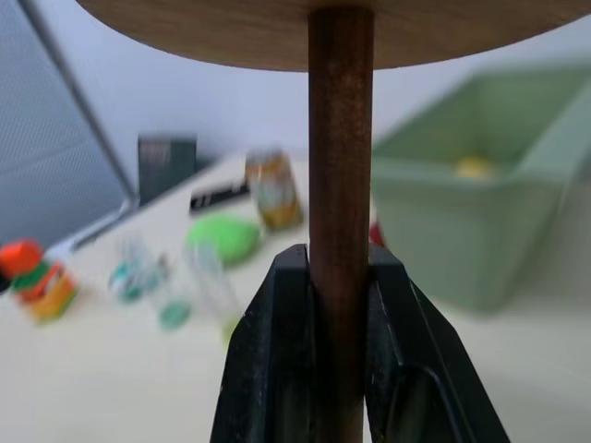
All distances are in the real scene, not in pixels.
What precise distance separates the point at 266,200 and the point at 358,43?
1.397ft

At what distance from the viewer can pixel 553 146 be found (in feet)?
0.751

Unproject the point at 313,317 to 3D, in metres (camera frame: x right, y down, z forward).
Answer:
(0.004, 0.018, 0.068)

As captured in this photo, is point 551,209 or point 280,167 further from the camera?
point 280,167

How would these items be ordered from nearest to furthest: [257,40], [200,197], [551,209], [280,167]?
[257,40]
[551,209]
[280,167]
[200,197]

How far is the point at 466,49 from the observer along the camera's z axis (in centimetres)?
9.4

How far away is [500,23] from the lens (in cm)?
7.7

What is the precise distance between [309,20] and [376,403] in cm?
7.6

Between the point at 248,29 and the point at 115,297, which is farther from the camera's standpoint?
the point at 115,297

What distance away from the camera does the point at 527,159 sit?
223 millimetres

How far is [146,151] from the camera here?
1071mm

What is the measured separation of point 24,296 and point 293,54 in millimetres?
533

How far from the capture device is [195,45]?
0.093 meters

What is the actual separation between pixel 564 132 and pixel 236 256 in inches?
14.48

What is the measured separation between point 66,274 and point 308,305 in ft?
1.825

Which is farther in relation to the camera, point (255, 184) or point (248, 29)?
point (255, 184)

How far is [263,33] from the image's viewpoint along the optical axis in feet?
0.273

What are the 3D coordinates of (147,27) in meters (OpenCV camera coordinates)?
(-0.032, -0.044, 0.081)

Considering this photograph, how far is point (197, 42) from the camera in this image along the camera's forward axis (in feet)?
0.296

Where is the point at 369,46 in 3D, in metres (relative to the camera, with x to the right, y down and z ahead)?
(0.016, -0.036, 0.074)

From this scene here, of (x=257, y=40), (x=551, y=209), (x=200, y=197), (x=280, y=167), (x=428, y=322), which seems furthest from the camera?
(x=200, y=197)

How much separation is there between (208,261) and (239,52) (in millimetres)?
254

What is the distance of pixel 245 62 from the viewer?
0.358 feet
